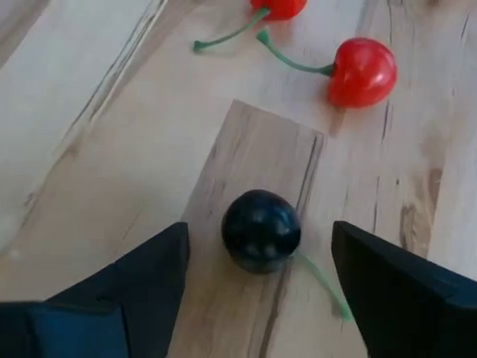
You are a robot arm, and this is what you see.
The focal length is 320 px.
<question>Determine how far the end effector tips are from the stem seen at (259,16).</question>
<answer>around 90 mm</answer>
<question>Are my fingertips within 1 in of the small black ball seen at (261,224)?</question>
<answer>yes</answer>
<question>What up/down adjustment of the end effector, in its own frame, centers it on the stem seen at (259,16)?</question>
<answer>up by 73 mm</answer>
